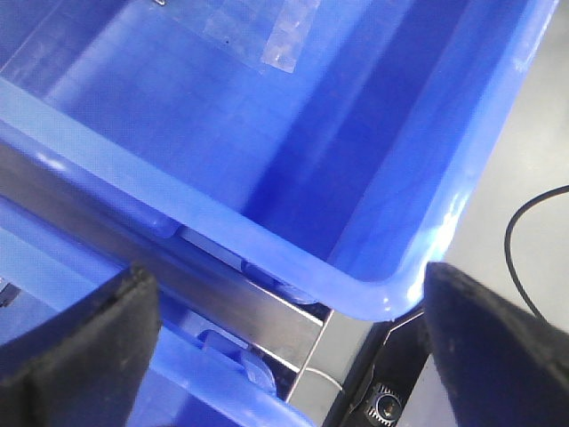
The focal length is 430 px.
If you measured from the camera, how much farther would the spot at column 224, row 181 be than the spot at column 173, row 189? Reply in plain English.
Behind the spot at column 173, row 189, at a greater camera distance, sits the spot at column 224, row 181, by 173 millimetres.
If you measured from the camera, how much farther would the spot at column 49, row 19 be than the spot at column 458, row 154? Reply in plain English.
Behind the spot at column 458, row 154, at a greater camera distance, sits the spot at column 49, row 19, by 162 millimetres.
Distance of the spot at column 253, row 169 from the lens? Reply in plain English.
The camera is separated from the spot at column 253, row 169 by 362 millimetres.
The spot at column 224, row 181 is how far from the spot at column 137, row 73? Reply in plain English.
The spot at column 137, row 73 and the spot at column 224, row 181 are 115 millimetres apart.
